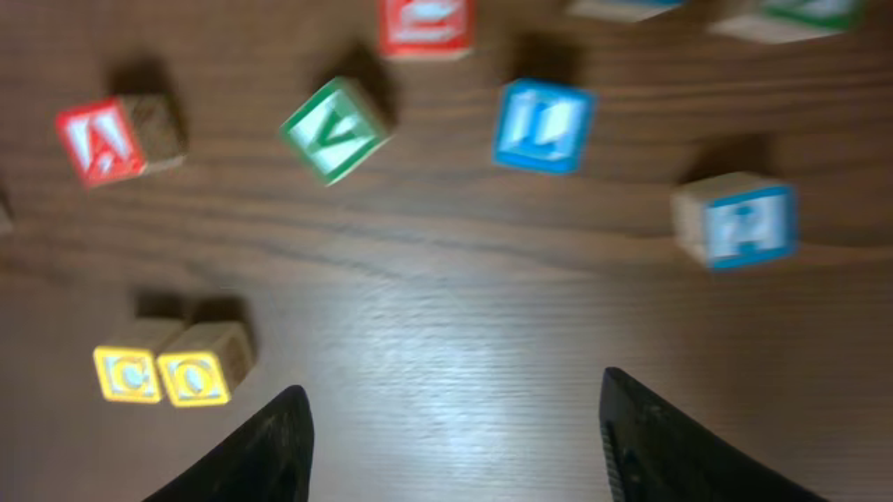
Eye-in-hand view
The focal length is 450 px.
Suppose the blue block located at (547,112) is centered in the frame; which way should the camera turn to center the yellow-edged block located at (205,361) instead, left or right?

left

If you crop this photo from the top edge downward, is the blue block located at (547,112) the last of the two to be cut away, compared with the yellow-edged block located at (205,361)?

no

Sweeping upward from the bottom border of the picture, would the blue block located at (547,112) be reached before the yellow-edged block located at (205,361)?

no

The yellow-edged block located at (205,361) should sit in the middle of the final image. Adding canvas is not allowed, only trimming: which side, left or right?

right

